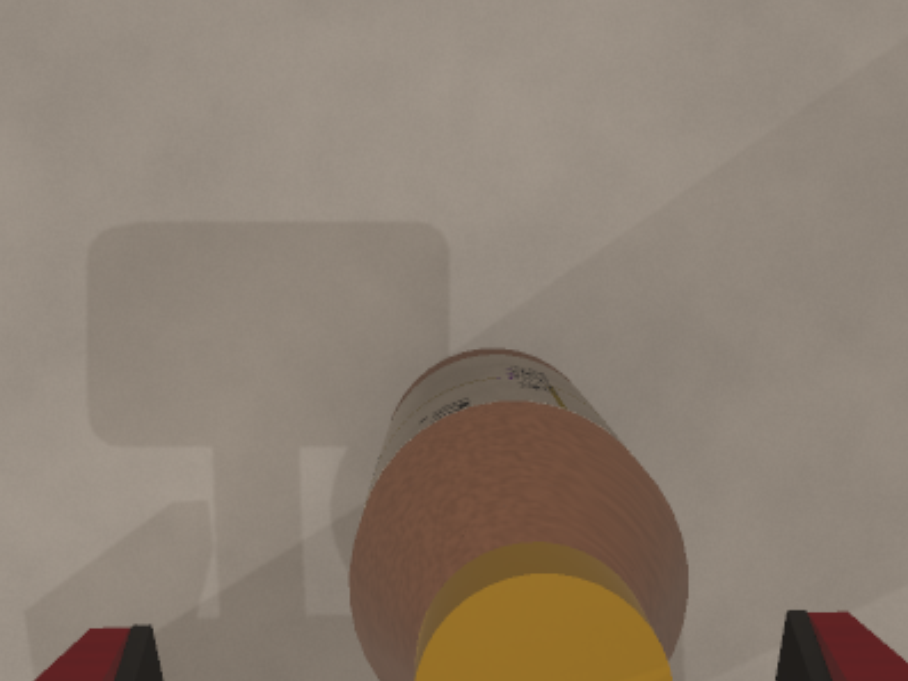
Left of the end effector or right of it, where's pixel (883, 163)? Right, I think.
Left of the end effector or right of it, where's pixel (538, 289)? Right, I think.
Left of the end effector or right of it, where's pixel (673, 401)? Right, I think.
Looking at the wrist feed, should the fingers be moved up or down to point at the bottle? Move the hand up.
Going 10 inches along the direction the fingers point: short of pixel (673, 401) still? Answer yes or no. no
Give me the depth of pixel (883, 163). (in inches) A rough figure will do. 11 inches.
